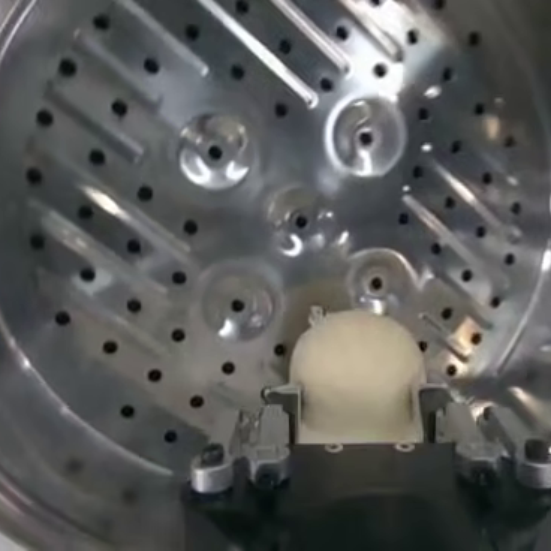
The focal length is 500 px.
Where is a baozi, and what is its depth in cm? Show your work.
Pixel: (357, 375)
Edges: (289, 375), (425, 375)
Apparent size = 425 - 289 = 136 px
Real size ≈ 6.4 cm
Depth = focal length * real size / apparent size = 500 * 6.4 / 136 = 23.5 cm
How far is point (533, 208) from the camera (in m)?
0.25
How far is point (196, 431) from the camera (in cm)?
25.1
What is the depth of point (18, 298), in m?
0.20
